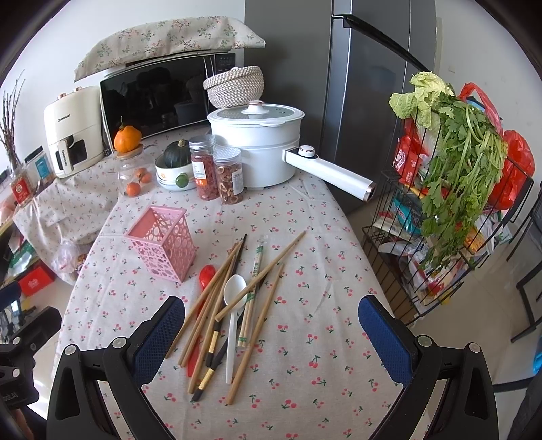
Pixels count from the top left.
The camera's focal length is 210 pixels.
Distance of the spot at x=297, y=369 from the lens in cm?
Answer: roughly 22.6 centimeters
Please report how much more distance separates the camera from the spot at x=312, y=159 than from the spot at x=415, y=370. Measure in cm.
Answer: roughly 35.4 centimeters
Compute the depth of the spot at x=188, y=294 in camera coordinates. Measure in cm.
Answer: roughly 30.1 centimeters
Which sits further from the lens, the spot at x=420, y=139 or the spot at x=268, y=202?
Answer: the spot at x=268, y=202
